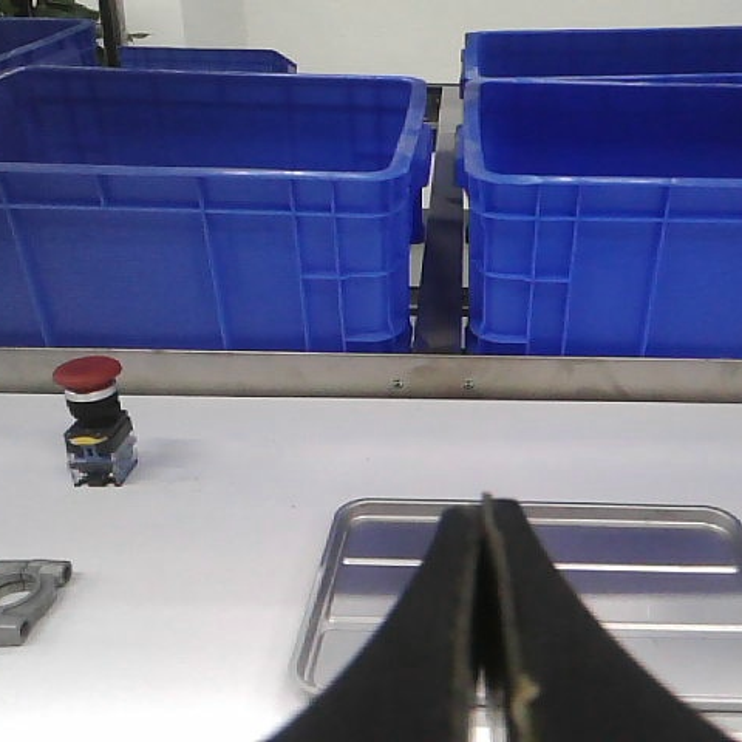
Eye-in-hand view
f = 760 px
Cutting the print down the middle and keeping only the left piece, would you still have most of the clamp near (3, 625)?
yes

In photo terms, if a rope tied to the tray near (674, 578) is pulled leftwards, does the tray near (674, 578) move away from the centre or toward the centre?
toward the centre

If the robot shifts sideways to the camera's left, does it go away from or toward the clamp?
toward

